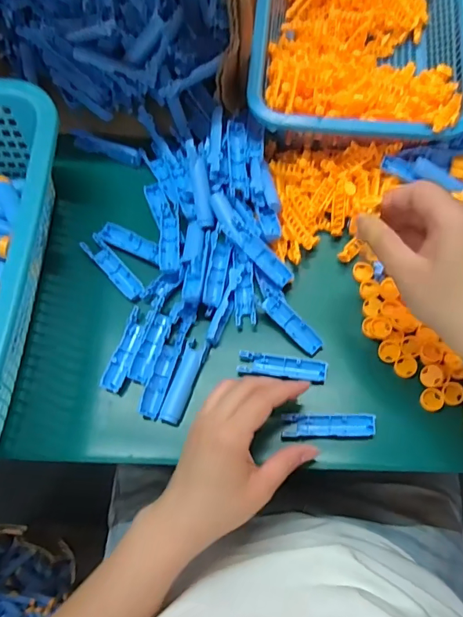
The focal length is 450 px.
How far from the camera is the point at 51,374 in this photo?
1.335 ft

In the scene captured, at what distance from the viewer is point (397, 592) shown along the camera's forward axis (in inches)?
13.26

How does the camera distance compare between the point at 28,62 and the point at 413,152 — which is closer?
the point at 413,152

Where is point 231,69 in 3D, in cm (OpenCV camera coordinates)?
(0.4, -21.8, 45.2)

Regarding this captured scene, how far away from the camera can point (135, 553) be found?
308mm

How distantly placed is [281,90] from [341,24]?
0.524 feet

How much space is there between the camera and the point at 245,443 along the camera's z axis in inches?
12.27

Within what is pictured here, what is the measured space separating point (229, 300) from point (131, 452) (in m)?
0.159

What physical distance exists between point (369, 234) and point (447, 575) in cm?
37.6

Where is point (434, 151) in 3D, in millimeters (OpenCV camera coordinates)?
(202, -152, 444)

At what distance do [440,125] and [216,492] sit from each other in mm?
370

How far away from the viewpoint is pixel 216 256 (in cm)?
42.7

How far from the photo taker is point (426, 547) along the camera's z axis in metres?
0.429

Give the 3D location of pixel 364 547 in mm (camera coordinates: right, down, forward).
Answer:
(123, 221, 376)

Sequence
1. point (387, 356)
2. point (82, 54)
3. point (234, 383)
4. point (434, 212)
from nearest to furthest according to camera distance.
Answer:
point (434, 212), point (234, 383), point (387, 356), point (82, 54)

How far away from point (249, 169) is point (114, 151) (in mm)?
145

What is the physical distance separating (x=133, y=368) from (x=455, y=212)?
281 mm

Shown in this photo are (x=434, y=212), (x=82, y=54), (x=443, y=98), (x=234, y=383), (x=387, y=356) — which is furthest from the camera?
(x=82, y=54)

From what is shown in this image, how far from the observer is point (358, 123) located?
1.433 ft

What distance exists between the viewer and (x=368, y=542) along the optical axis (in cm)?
38.9

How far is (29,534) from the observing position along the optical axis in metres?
0.674

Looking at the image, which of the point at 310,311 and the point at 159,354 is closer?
the point at 159,354
